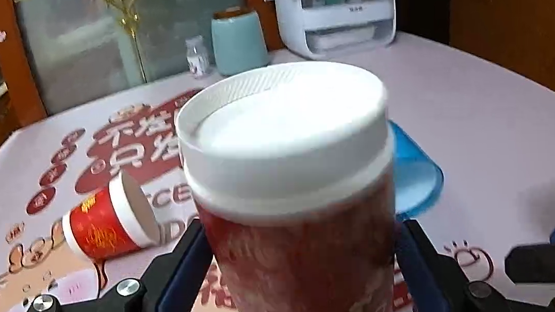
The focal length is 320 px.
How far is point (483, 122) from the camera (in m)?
0.39
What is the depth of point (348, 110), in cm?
8.9
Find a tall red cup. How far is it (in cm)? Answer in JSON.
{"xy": [289, 149], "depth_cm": 7.5}
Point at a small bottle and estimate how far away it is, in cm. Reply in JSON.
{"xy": [197, 53], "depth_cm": 65.3}
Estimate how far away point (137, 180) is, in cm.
36.3
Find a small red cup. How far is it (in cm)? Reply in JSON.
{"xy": [114, 223], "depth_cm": 22.6}
